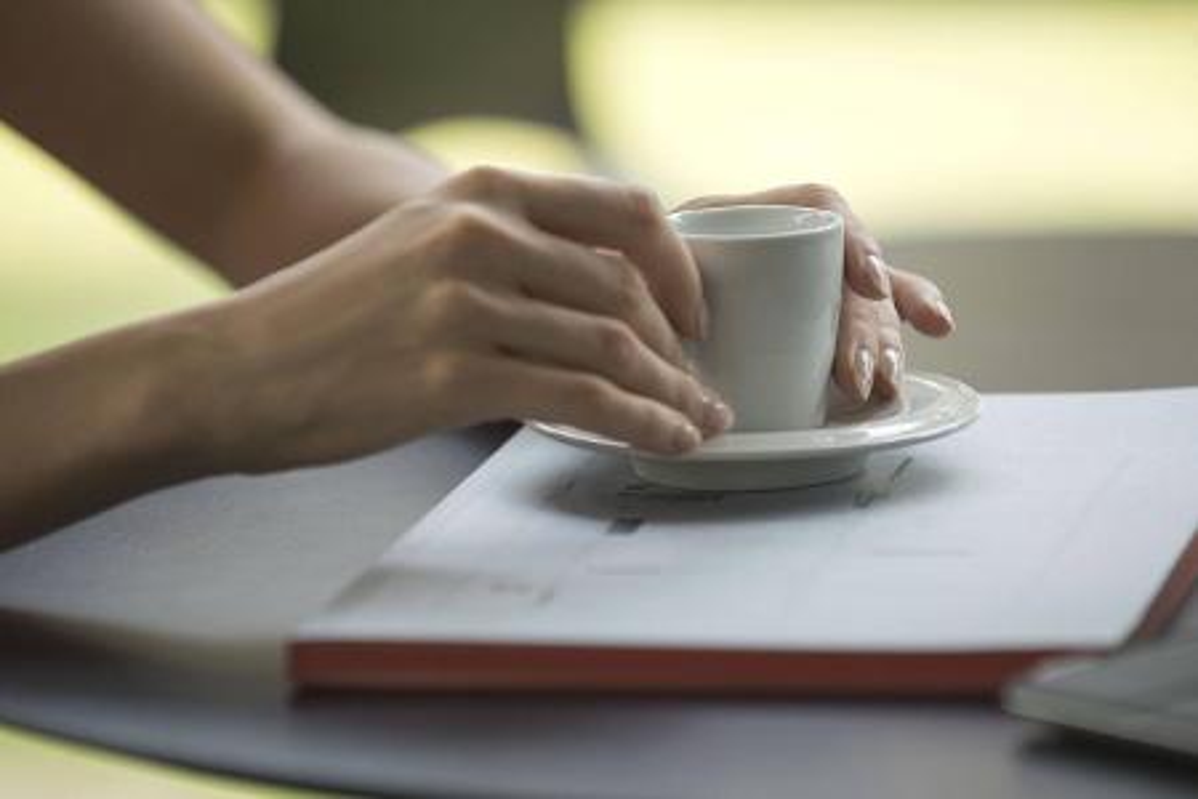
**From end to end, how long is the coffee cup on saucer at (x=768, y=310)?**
~0.061 m

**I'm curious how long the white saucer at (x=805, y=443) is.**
~0.119 m

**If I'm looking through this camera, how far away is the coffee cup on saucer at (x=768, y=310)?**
~1.065 m

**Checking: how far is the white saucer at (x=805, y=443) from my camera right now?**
~1.047 m

